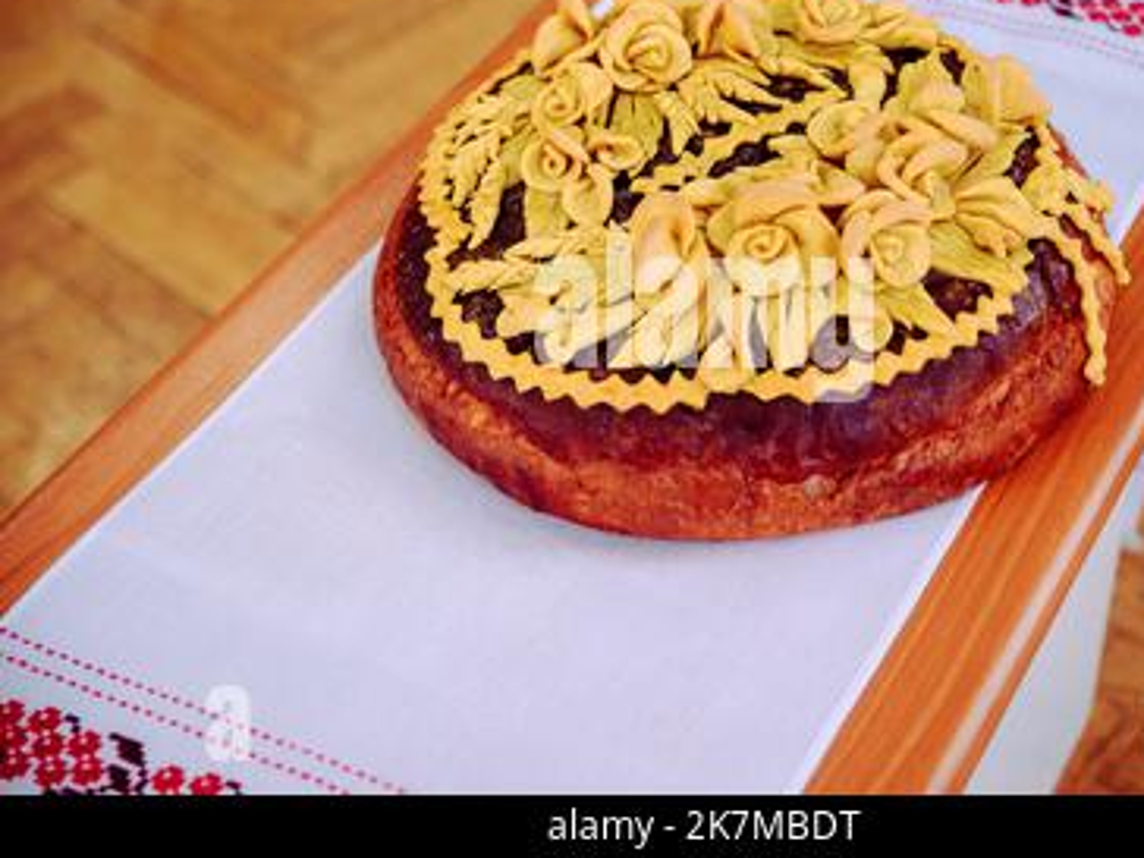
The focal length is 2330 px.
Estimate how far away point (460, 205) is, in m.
1.043
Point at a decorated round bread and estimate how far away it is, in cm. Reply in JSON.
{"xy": [746, 265], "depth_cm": 95.8}
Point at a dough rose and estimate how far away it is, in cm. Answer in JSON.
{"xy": [774, 237], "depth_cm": 96.0}
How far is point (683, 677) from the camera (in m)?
0.941
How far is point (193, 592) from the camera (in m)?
0.982
